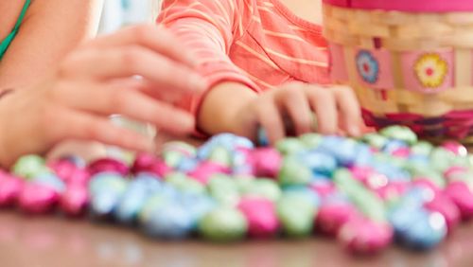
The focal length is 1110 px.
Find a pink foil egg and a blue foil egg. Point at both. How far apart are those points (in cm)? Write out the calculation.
Pink foil egg: pixel (365, 235), depth ≈ 52.4 cm
Blue foil egg: pixel (169, 222), depth ≈ 53.9 cm
Difference across the image ≈ 9.4 cm
Depth difference = 53.9 - 52.4 = 1.5 cm
Distance = √(difference across the image² + depth difference²) = √(9.4² + 1.5²) = 9.5 cm
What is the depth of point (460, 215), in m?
0.578
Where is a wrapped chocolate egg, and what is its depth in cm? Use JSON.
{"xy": [418, 227], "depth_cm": 53.1}
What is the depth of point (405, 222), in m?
0.534
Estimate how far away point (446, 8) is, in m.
0.695
